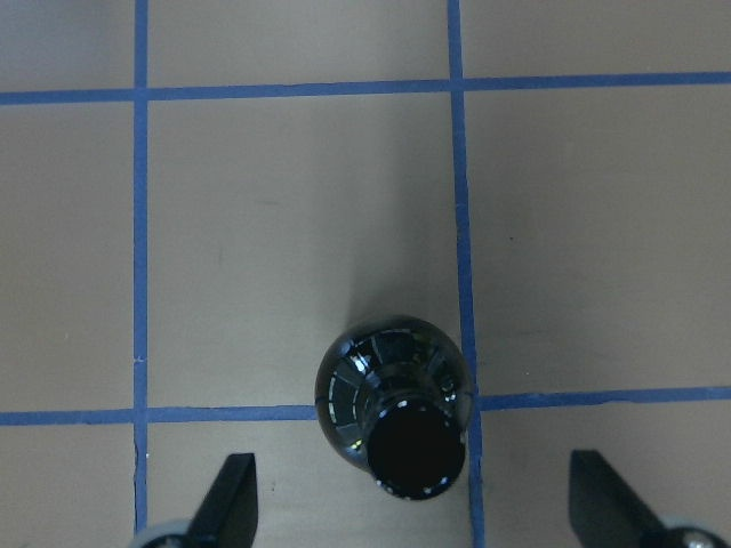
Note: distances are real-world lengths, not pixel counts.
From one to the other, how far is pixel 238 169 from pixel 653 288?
325 millimetres

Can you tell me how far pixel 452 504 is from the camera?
15.09 inches

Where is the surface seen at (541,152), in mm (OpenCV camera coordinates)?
(130, -92, 402)

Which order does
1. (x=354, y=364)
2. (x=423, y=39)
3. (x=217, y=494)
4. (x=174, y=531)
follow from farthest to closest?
1. (x=423, y=39)
2. (x=174, y=531)
3. (x=354, y=364)
4. (x=217, y=494)

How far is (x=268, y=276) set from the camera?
39.3 cm

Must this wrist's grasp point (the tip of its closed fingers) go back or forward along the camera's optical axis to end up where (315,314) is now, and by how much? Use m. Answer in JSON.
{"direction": "forward", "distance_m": 0.231}

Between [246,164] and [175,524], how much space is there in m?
0.267

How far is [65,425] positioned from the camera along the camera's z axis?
1.259ft

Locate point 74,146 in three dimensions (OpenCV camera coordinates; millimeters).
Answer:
(-223, -95, 397)

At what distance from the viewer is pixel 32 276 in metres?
0.391

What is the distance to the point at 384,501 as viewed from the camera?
383 mm

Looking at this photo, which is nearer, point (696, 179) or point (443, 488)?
point (443, 488)

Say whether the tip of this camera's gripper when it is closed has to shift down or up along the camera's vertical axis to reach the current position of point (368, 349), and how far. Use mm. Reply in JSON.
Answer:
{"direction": "up", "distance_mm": 25}

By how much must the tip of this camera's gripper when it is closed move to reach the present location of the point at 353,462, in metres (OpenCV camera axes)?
(-0.019, 0.026, 0.073)

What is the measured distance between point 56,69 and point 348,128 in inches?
8.96

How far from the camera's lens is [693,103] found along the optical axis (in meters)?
0.406

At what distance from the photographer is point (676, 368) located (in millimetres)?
393

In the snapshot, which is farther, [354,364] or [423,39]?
[423,39]

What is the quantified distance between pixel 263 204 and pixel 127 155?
0.109 m

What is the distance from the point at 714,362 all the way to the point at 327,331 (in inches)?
11.42

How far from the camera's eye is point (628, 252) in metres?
0.398

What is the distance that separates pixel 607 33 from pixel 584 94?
0.052m

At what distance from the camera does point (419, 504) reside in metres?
0.383

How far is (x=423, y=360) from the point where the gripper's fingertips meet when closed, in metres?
0.071

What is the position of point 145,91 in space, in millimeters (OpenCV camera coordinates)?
(-171, -138, 401)

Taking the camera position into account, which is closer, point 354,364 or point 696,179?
point 354,364

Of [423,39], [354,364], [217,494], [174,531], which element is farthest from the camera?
[423,39]
